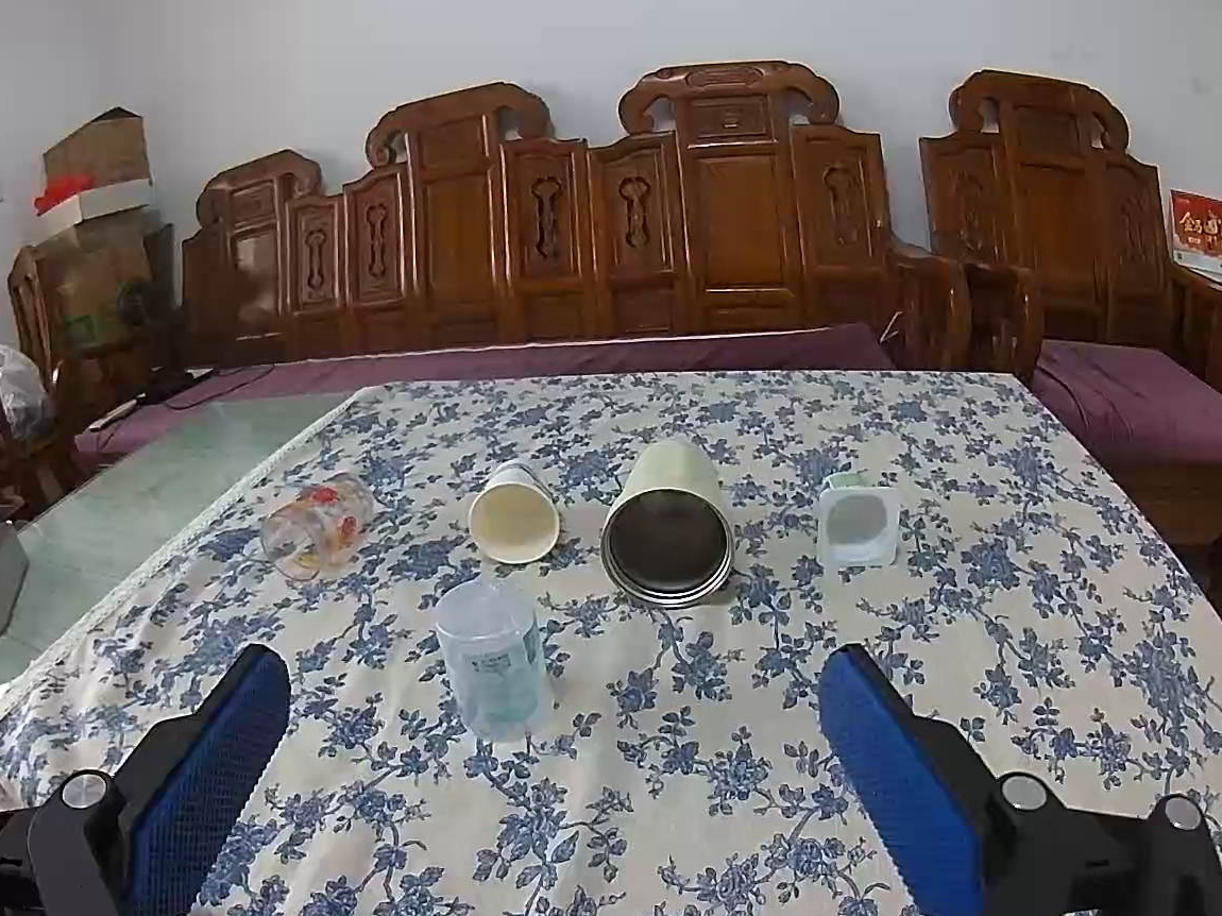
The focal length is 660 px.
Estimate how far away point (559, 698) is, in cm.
38.9
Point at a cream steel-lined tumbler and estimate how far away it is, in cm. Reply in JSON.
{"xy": [671, 523], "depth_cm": 44.6}
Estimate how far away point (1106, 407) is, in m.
0.79
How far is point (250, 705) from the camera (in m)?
0.10
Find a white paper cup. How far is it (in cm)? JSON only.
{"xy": [513, 512], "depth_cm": 52.3}
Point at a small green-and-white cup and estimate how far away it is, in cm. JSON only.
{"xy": [859, 523], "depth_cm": 45.0}
